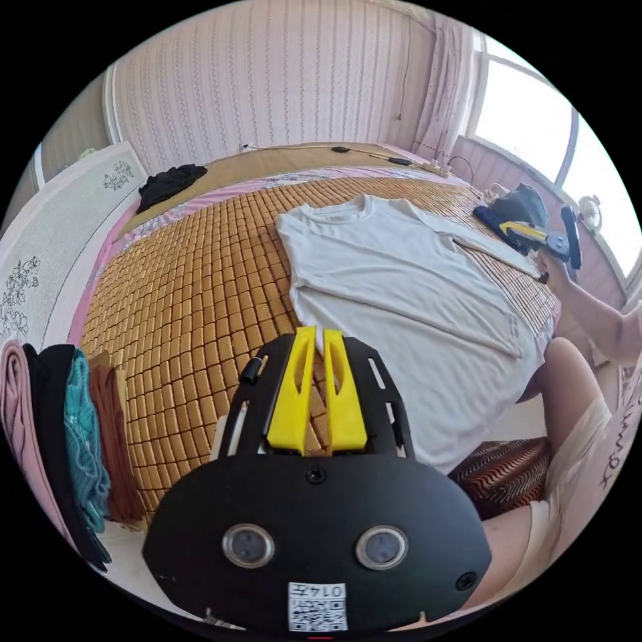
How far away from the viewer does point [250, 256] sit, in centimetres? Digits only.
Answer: 33.2
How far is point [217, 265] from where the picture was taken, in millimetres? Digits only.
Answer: 322
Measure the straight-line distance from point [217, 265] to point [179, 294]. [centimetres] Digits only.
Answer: 9.2
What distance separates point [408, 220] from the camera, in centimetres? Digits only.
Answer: 42.3
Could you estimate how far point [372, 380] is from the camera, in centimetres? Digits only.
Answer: 8.3
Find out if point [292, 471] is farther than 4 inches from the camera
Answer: No
